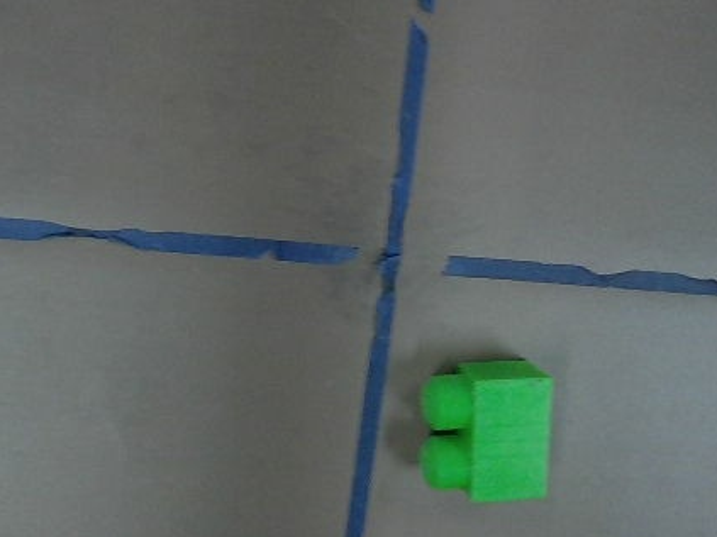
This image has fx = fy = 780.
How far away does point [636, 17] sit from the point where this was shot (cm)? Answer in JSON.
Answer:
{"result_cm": 39.3}
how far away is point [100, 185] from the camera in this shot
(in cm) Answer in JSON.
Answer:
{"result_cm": 36.3}
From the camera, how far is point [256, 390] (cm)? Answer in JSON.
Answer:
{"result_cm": 39.2}
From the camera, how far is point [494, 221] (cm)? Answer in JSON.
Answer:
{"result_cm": 39.8}
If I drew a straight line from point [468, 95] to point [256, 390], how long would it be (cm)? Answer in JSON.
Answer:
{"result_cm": 17.9}
